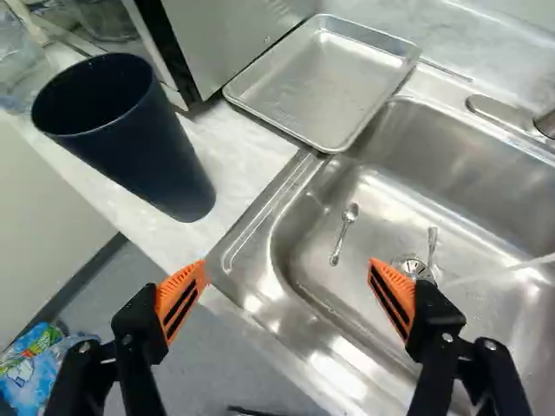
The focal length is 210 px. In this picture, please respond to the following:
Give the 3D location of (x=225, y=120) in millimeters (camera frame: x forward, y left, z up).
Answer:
(347, 103, 164)

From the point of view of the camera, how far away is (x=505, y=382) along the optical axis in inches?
3.22

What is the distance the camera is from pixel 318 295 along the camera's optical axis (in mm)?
432

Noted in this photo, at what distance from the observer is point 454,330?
0.107 metres

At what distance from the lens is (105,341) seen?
0.937 metres

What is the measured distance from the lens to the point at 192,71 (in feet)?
0.913

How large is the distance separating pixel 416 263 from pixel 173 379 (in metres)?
1.059

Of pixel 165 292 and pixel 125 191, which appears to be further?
pixel 125 191

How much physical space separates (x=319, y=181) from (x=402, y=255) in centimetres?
29.0

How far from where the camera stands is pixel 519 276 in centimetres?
42.6

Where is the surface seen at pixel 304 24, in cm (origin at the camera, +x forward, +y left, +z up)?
(41.2, -3.7, 39.2)

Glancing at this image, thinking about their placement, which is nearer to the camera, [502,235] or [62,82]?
[62,82]

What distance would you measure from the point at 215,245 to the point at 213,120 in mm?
221

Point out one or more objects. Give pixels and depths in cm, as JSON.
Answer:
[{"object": "metal tray", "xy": [320, 85], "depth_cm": 38.0}]

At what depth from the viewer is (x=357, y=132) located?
301 mm

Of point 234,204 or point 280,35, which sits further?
point 280,35

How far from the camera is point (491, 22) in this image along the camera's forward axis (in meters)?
0.318

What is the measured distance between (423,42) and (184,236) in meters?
0.555
